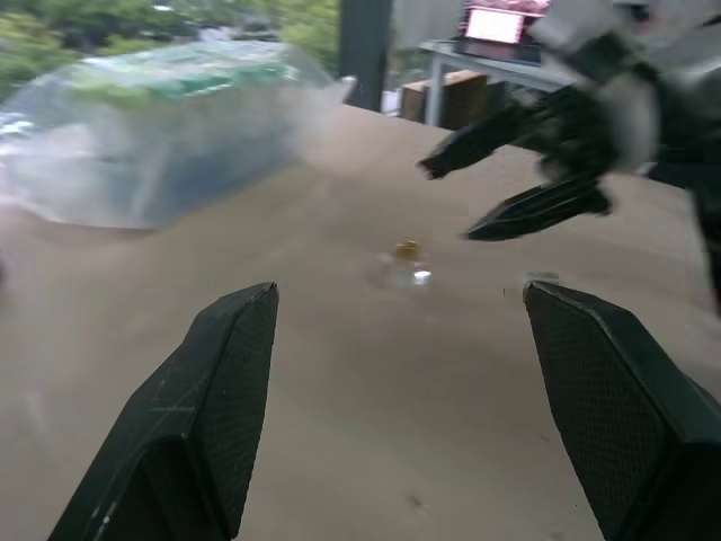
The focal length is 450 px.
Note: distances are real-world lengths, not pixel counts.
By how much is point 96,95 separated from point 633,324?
0.43 meters

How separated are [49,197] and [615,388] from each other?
0.44 metres

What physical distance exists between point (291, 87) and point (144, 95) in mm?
178

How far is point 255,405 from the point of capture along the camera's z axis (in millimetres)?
82

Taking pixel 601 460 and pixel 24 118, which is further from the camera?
pixel 24 118

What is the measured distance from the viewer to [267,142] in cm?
52.3

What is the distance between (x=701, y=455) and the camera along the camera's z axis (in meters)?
0.06

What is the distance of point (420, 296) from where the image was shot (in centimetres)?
35.6

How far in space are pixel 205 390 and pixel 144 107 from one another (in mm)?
403

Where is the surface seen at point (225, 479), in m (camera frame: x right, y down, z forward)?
(-0.018, 0.031, 0.066)

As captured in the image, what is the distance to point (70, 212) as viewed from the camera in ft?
1.28

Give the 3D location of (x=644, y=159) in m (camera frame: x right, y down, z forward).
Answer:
(0.169, -0.064, 0.249)

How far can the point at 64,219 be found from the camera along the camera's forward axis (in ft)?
1.30

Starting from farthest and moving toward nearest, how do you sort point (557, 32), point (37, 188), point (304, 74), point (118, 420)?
point (304, 74) → point (37, 188) → point (557, 32) → point (118, 420)

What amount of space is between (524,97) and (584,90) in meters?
0.04

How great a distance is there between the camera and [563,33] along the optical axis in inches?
9.75

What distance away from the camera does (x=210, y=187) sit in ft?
1.56

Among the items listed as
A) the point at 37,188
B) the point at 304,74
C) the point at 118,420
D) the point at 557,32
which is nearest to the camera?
the point at 118,420

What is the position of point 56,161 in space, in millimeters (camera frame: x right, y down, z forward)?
(-244, -91, 370)

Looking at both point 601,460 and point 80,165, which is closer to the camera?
point 601,460

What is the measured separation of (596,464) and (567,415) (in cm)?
1.2

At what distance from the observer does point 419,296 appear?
0.36 meters

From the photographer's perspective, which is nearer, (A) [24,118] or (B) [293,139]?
(A) [24,118]
